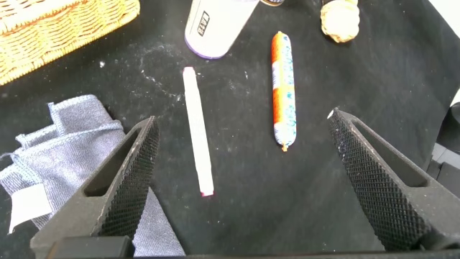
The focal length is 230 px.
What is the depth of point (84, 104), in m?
0.217
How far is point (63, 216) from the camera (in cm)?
6.5
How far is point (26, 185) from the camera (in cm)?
19.4
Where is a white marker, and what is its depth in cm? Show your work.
Position in the image: (192, 93)
Edges: (188, 67), (207, 195)
Span in the image = √((207 - 188)² + (195 - 67)²) = 129 px
Real span ≈ 15.6 cm
Distance = focal length × real span / span in the image = 230 × 15.6 / 129 = 27.8 cm
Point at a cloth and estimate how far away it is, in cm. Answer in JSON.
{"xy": [62, 151], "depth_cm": 19.5}
